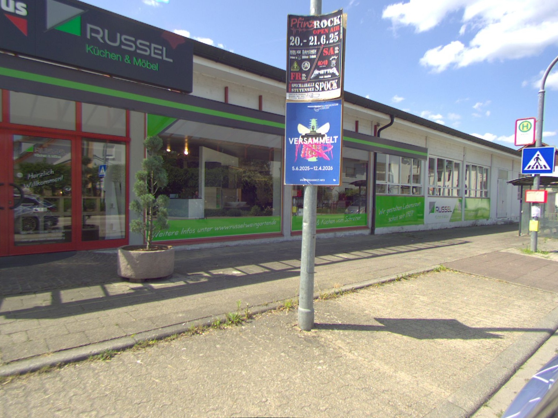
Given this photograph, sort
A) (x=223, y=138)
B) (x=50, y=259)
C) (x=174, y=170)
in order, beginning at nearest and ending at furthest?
(x=50, y=259)
(x=223, y=138)
(x=174, y=170)

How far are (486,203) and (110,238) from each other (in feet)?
70.7

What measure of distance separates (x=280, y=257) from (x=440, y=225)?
1278 cm

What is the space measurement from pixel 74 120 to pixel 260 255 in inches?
179

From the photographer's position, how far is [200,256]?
23.7 feet

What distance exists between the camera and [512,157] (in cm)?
2479

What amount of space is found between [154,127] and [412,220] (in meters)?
11.9

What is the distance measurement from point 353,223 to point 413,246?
119 inches

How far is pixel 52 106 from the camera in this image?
6.24 meters

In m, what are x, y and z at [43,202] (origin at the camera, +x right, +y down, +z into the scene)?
(-6.75, -0.18, 9.64)

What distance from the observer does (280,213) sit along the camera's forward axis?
1032 centimetres

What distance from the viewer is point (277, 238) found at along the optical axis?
33.2 feet

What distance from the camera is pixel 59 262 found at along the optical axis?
546 centimetres

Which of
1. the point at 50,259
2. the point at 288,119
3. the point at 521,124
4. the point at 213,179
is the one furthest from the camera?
the point at 521,124

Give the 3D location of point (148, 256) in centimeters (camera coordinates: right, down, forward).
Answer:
(-192, 68, 502)

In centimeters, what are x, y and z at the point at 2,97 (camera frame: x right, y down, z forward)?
(-473, -185, 573)

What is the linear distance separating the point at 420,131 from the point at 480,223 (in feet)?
28.5

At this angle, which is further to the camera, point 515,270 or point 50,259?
point 515,270

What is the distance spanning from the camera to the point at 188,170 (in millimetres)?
9429

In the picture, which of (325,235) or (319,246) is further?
(325,235)

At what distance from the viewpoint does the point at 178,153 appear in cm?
1261

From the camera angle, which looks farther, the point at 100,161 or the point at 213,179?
the point at 100,161

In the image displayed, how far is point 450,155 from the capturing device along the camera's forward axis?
18.0 meters
